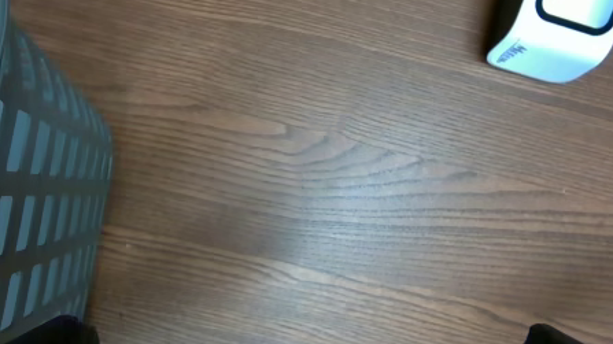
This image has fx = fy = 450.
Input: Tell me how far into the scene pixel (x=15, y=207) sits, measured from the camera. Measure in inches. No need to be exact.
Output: The depth is 8 inches.
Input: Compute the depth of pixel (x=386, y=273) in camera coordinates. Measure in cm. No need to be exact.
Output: It's about 41 centimetres away.
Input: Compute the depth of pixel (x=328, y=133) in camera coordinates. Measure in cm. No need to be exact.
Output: 41 centimetres from the camera.
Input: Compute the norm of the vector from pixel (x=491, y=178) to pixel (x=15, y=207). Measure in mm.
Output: approx 386 millimetres
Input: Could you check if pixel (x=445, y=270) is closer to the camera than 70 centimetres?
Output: yes
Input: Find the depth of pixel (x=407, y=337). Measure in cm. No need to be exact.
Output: Somewhere near 41 centimetres.
